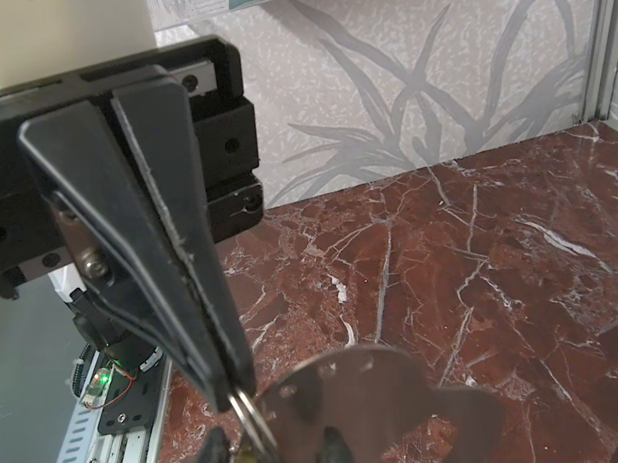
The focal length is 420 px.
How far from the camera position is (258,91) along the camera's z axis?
703mm

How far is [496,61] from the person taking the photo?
2.351 ft

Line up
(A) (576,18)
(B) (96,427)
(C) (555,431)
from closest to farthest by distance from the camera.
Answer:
(C) (555,431) → (B) (96,427) → (A) (576,18)

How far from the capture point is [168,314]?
0.088 m

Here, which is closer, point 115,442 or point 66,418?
point 115,442

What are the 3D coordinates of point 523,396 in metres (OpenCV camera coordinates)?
(0.204, 0.148, 0.440)

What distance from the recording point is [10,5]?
0.109 meters

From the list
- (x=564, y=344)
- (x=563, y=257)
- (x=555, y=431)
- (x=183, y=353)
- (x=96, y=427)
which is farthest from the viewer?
(x=563, y=257)

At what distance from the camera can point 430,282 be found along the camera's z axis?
0.563 m

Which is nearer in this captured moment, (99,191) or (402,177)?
(99,191)

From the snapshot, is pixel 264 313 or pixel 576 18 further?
pixel 576 18

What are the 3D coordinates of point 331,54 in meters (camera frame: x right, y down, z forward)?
(0.033, -0.273, 0.681)

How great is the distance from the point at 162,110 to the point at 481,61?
2.369ft

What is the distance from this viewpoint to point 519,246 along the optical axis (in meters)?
0.575

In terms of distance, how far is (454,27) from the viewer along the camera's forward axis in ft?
2.221

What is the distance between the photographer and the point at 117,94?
4.41 inches

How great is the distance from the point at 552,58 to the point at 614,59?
0.086m

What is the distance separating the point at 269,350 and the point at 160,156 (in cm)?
46.1

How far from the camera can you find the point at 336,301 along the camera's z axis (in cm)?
57.2

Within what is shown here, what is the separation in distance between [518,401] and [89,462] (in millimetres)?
466

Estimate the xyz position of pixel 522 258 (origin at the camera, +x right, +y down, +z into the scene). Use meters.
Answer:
(0.264, 0.030, 0.561)

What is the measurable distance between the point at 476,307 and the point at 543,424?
5.27 inches

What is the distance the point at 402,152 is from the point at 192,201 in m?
0.736
